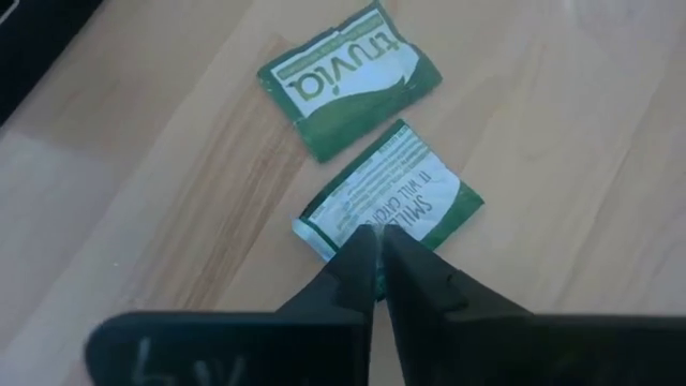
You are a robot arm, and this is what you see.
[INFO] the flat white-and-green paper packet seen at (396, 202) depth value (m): 0.10
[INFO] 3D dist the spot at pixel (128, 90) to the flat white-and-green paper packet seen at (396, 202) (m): 0.09
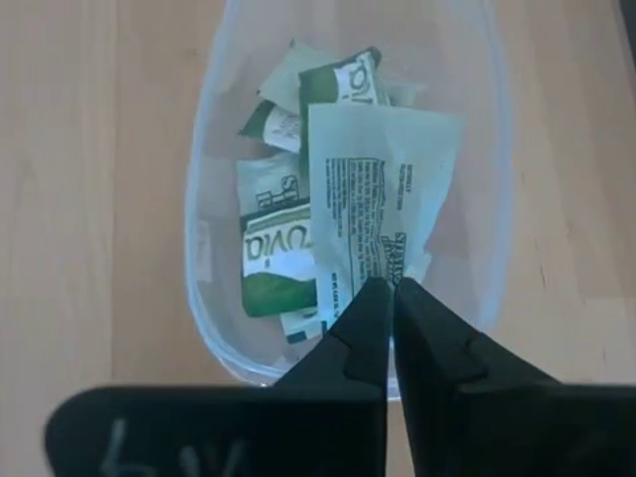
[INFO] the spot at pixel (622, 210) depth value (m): 0.18
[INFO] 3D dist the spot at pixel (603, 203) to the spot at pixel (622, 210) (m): 0.01
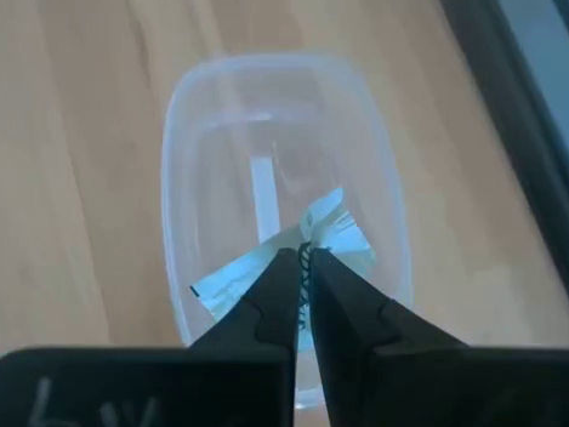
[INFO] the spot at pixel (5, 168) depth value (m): 0.18
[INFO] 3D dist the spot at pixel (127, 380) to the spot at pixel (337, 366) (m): 0.05
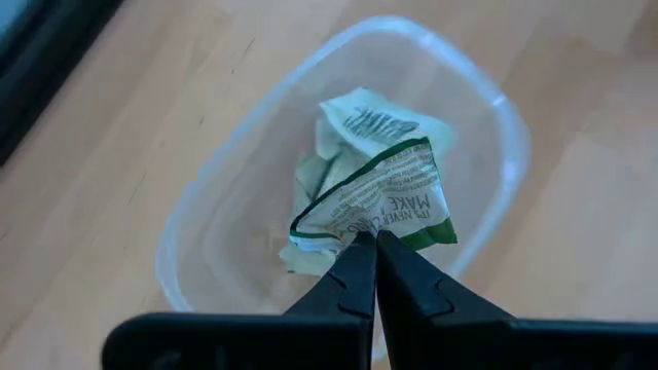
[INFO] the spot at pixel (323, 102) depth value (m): 0.17
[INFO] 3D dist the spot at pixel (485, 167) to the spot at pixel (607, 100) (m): 0.08
